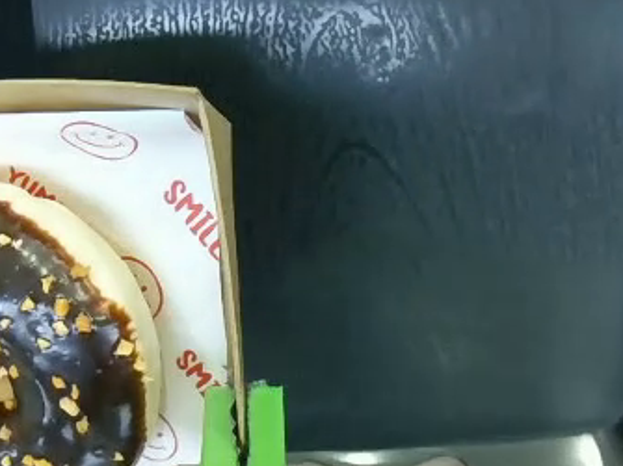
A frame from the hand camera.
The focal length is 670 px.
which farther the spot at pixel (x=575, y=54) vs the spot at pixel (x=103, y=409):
The spot at pixel (x=575, y=54).
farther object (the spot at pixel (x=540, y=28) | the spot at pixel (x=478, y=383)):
The spot at pixel (x=478, y=383).
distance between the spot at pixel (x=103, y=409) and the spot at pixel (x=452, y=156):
16.1 cm.
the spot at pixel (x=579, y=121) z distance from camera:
24.6 cm.
